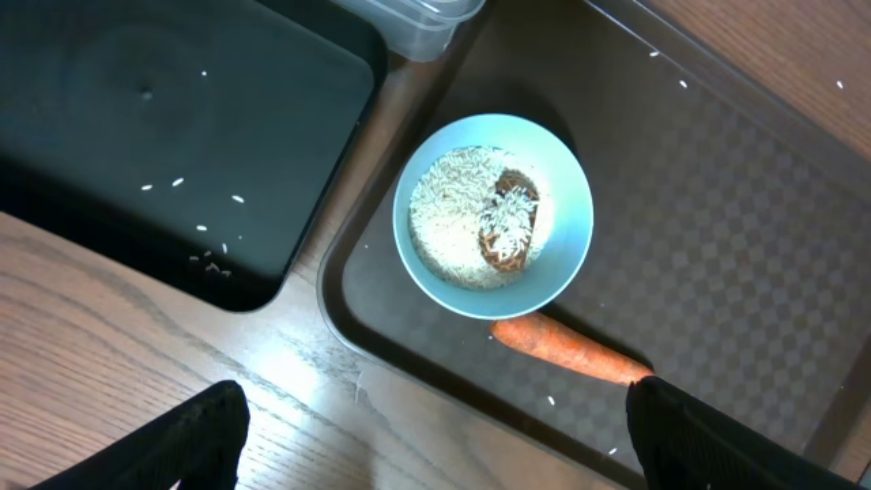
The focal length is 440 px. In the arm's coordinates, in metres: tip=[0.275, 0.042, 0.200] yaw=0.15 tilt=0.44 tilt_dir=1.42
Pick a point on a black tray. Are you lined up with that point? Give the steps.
Black tray: at (721, 285)
Going straight down, the gripper lands at: (394, 284)
Error right in the picture ≈ 0.246 m
Error up in the picture ≈ -0.002 m
Picture right, in the arm's axes = (cos(yaw), sin(yaw)) = (cos(0.15), sin(0.15)) = (0.989, 0.149)
Picture up, in the arm's axes = (-sin(yaw), cos(yaw)) = (-0.149, 0.989)
Move = error right × picture right + error up × picture up = 0.246 × (0.989, 0.149) + (-0.002) × (-0.149, 0.989) = (0.244, 0.035) m
Target = tip + move = (0.275, 0.042) + (0.244, 0.035) = (0.519, 0.077) m
Distance to move = √(0.244² + 0.035²) = 0.246 m
Lined up (within 0.02 m)? 0.246 ≥ 0.02, so no
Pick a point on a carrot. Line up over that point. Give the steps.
Carrot: at (534, 334)
Going straight down, the gripper lands at: (394, 284)
Error right in the picture ≈ 0.088 m
Error up in the picture ≈ -0.028 m
Picture right, in the arm's axes = (cos(yaw), sin(yaw)) = (cos(0.15), sin(0.15)) = (0.989, 0.149)
Picture up, in the arm's axes = (-sin(yaw), cos(yaw)) = (-0.149, 0.989)
Move = error right × picture right + error up × picture up = 0.088 × (0.989, 0.149) + (-0.028) × (-0.149, 0.989) = (0.091, -0.015) m
Target = tip + move = (0.275, 0.042) + (0.091, -0.015) = (0.366, 0.027) m
Distance to move = √(0.091² + (-0.015)²) = 0.092 m
Lined up already (within 0.02 m)? 0.092 ≥ 0.02, so no
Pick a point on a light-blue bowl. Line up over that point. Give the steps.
Light-blue bowl: at (504, 131)
Going straight down, the gripper lands at: (394, 284)
Error right in the picture ≈ 0.067 m
Error up in the picture ≈ 0.100 m
Picture right, in the arm's axes = (cos(yaw), sin(yaw)) = (cos(0.15), sin(0.15)) = (0.989, 0.149)
Picture up, in the arm's axes = (-sin(yaw), cos(yaw)) = (-0.149, 0.989)
Move = error right × picture right + error up × picture up = 0.067 × (0.989, 0.149) + 0.100 × (-0.149, 0.989) = (0.051, 0.109) m
Target = tip + move = (0.275, 0.042) + (0.051, 0.109) = (0.326, 0.151) m
Distance to move = √(0.051² + 0.109²) = 0.120 m
Lined up already (within 0.02 m)? 0.120 ≥ 0.02, so no
